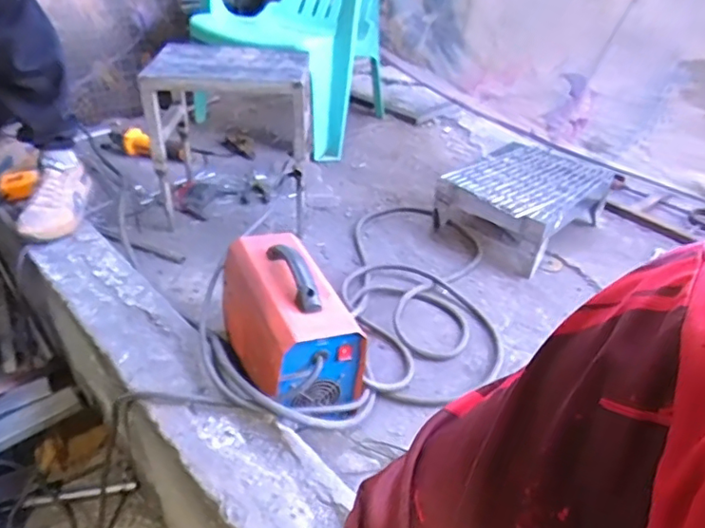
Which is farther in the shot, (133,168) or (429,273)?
(133,168)

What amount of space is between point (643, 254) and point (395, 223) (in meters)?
0.62

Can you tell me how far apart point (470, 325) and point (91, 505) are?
78.9cm

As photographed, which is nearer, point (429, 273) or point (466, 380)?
point (466, 380)

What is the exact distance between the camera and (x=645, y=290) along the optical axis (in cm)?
20.8

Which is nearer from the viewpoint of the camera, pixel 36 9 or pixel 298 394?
pixel 298 394

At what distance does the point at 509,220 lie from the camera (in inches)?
50.40

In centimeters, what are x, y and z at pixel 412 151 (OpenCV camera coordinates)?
(19.1, -35.6, 182.5)

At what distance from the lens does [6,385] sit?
1.05m

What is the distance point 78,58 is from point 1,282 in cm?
73.4

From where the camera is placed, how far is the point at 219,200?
1.50m

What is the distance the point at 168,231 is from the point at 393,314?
0.60m

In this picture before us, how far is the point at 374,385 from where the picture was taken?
955mm

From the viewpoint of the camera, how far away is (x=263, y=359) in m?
0.89

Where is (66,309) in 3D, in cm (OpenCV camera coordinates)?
(-51.4, 8.1, 103.6)

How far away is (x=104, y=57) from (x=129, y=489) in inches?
51.55

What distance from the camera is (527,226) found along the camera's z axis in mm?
1288

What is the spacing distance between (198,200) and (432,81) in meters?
1.03

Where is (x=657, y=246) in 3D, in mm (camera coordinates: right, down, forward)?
(753, -43, 1424)

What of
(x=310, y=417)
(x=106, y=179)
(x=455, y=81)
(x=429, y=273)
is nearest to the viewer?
(x=310, y=417)

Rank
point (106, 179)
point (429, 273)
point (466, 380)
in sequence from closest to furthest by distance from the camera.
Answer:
point (466, 380), point (429, 273), point (106, 179)

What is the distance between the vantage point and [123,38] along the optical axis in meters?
1.80

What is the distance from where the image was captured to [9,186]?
127.2cm
